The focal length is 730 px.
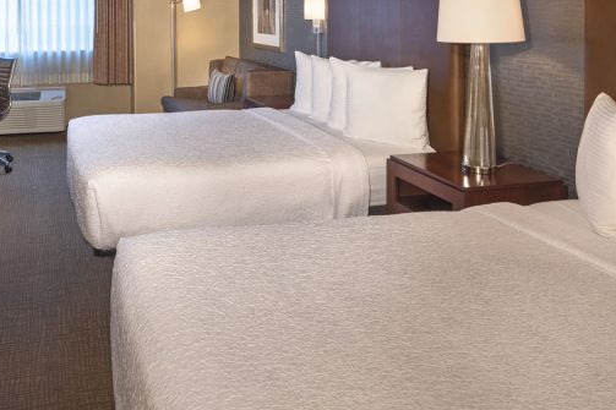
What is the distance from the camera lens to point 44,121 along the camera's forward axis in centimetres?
776

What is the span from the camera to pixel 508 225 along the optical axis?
8.90ft

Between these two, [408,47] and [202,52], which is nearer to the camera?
[408,47]

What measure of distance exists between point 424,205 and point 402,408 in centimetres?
255

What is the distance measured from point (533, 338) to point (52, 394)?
173 cm

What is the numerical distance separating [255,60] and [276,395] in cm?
659

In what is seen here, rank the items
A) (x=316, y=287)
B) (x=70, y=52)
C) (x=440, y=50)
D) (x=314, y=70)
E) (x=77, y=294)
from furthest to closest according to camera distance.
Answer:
(x=70, y=52), (x=314, y=70), (x=440, y=50), (x=77, y=294), (x=316, y=287)

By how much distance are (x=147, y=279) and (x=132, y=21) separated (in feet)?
21.0

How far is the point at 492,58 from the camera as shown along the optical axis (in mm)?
4026

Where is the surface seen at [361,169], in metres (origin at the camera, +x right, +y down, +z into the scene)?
(0.27, -0.19, 3.91)

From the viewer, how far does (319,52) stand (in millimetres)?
6118

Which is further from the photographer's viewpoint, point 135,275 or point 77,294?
point 77,294

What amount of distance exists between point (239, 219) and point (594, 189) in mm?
1642

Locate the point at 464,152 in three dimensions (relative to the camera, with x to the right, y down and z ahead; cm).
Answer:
(76, -26, 375)

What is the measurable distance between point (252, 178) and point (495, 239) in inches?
57.0

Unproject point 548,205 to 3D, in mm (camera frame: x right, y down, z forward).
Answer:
(925, -4, 3039)

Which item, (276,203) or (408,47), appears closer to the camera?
(276,203)

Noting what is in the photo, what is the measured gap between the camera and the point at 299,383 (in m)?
1.52

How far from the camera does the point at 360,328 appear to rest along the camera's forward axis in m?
1.79

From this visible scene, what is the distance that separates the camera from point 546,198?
3519 millimetres

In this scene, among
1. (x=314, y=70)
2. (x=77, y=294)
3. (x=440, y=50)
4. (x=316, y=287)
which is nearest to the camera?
(x=316, y=287)

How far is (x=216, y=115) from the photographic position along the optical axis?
199 inches

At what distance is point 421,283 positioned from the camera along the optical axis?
211cm
